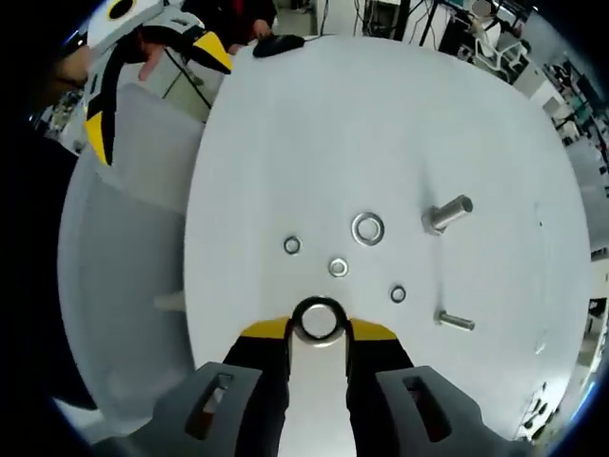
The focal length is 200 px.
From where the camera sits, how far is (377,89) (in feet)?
0.811

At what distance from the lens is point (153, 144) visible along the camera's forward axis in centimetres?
18.7

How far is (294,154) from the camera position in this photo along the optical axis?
22.9 cm

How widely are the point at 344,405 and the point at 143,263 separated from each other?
291 mm

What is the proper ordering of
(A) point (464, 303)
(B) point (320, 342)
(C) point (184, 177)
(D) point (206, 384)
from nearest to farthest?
1. (D) point (206, 384)
2. (B) point (320, 342)
3. (A) point (464, 303)
4. (C) point (184, 177)

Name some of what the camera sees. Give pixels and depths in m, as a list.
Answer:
- large upright bolt [447, 214]: 0.160 m
- large washer [319, 301]: 0.127 m
- small upright bolt [456, 323]: 0.144 m

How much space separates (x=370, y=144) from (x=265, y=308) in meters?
0.227

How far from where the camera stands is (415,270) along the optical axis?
194 mm

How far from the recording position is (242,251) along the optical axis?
210 millimetres

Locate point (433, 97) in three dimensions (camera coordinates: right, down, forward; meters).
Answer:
(0.210, -0.233, 0.242)

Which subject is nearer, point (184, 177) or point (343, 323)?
point (343, 323)

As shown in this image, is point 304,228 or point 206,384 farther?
point 304,228

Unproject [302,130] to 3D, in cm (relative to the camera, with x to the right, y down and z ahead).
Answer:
(-1.2, -13.1, 23.6)

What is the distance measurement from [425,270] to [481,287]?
0.309 ft

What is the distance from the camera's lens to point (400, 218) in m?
0.206

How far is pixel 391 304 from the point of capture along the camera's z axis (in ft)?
0.621

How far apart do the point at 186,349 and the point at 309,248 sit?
0.724 ft

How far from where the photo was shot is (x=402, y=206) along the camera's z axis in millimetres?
208
